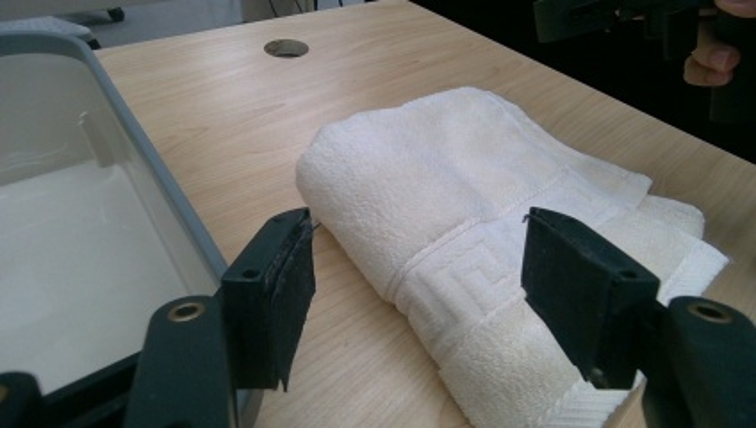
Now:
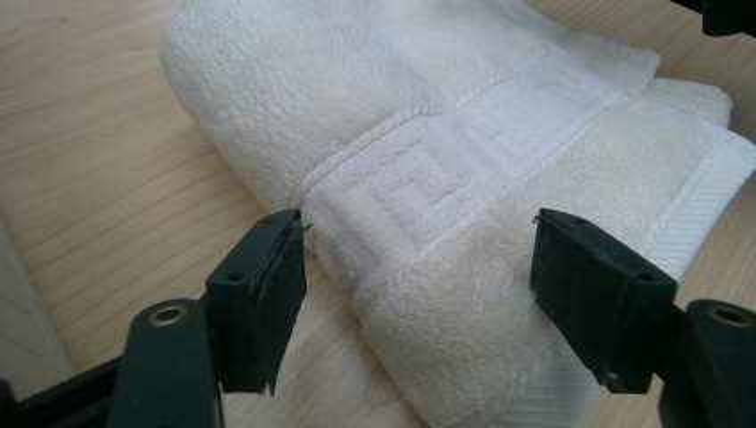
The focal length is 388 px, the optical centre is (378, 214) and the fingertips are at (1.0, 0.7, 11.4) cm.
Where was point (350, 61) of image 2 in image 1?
[433, 184]
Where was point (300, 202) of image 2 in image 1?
[402, 278]
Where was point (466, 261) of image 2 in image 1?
[517, 323]
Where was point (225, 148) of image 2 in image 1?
[343, 237]
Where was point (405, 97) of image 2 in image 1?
[471, 209]
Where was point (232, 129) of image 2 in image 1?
[353, 225]
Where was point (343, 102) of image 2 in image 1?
[431, 212]
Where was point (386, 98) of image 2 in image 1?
[458, 211]
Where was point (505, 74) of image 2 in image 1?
[536, 190]
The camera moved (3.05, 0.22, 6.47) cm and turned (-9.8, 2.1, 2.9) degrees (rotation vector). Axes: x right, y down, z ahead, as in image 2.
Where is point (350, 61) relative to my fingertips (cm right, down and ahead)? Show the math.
In image 1: (433, 184)
Lens distortion: small
With the camera's turn undone = (433, 184) rotated by (9.8, -2.1, -2.9) degrees = (417, 113)
Disparity in x = 417 - 350 = 67 px
Pixels from centre = 417 - 378 = 39 px
Depth = (focal length · move right - pixels from centre · move ahead) / disparity = (388 · 3.05 - 39 · 6.47) / 67 = (1183.4 - 252.33) / 67 = 931.07 / 67 = 13.9 cm
Right of the camera = (x - centre x) · depth / focal length = (350 - 378) · 13.9 / 388 = -1.0 cm
Down from the camera = (y - centre y) · depth / focal length = (61 - 214) · 13.9 / 388 = -5.5 cm
Offset = (right, down, depth) - fingertips = (-1.0, -5.5, 13.9) - (1.0, 0.7, 11.4) = (-2.0, -6.2, 2.5) cm
Between the fingers? no
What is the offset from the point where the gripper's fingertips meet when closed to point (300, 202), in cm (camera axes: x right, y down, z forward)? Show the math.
In image 1: (402, 278)
Lens distortion: small
With the camera's turn undone = (402, 278) rotated by (9.8, -2.1, -2.9) degrees = (389, 210)
Disparity in x = 389 - 300 = 89 px
Pixels from centre = 389 - 378 = 11 px
Depth = (focal length · move right - pixels from centre · move ahead) / disparity = (388 · 3.05 - 11 · 6.47) / 89 = (1183.4 - 71.17) / 89 = 1112.23 / 89 = 12.5 cm
Right of the camera = (x - centre x) · depth / focal length = (300 - 378) · 12.5 / 388 = -2.5 cm
Down from the camera = (y - centre y) · depth / focal length = (202 - 214) · 12.5 / 388 = -0.4 cm
Offset = (right, down, depth) - fingertips = (-2.5, -0.4, 12.5) - (1.0, 0.7, 11.4) = (-3.5, -1.1, 1.1) cm
Between the fingers? maybe
